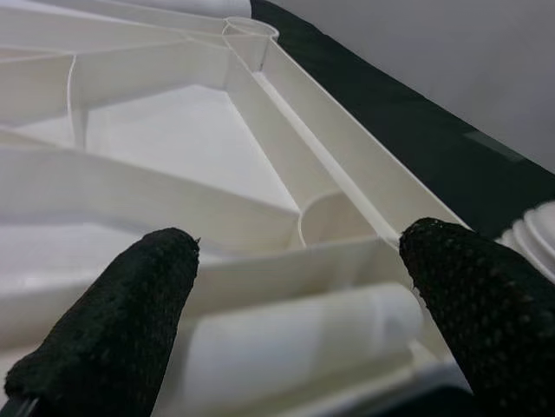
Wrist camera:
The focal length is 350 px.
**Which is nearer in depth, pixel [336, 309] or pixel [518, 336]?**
pixel [518, 336]

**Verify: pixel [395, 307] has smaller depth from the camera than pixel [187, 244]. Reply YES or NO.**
NO

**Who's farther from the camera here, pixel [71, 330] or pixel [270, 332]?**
pixel [270, 332]

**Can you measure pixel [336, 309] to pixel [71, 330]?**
0.089 metres

